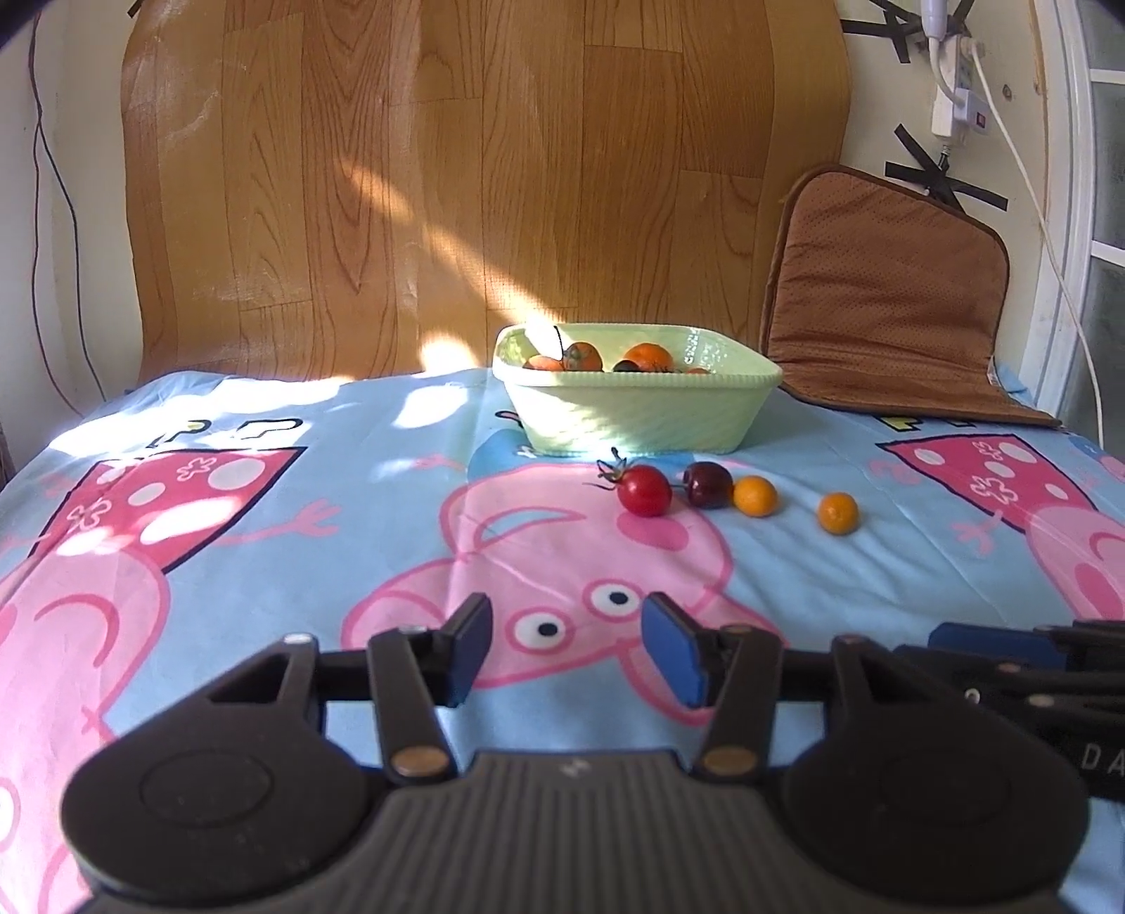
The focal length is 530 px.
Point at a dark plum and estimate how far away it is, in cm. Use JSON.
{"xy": [707, 484], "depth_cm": 24.9}
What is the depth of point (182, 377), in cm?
40.2
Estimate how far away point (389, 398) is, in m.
0.39
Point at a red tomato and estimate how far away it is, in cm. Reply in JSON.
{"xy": [644, 491], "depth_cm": 24.1}
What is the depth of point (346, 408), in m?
0.38
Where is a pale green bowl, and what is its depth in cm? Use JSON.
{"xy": [637, 415], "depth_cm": 28.4}
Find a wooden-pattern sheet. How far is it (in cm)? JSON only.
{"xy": [486, 176], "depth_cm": 40.6}
